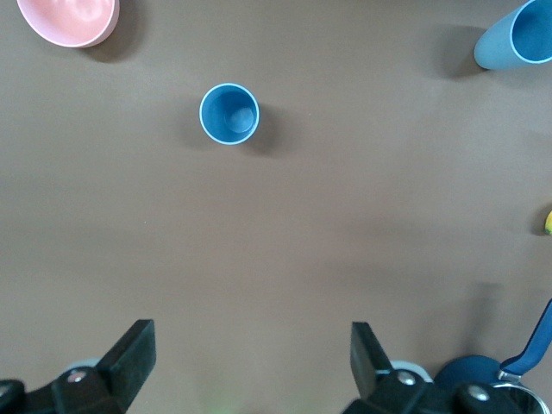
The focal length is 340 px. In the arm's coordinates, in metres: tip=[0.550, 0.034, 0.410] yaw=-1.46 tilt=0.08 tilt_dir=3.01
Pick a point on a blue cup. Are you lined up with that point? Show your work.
Blue cup: pixel (228, 108)
Where the gripper would land: (273, 197)
Gap right in the image ≈ -0.070 m
Gap up in the image ≈ 0.148 m
Image right, in the arm's axes = (cos(yaw), sin(yaw)) = (cos(-1.46), sin(-1.46)) = (0.111, -0.994)
Image up, in the arm's axes = (-sin(yaw), cos(yaw)) = (0.994, 0.111)
Move = gap right × image right + gap up × image up = -0.070 × (0.111, -0.994) + 0.148 × (0.994, 0.111) = (0.139, 0.086) m
Goal = tip + move = (0.550, 0.034) + (0.139, 0.086) = (0.689, 0.120) m
Distance to move = √(0.139² + 0.086²) = 0.163 m
Lined up (within 0.02 m)? 0.163 ≥ 0.02, so no
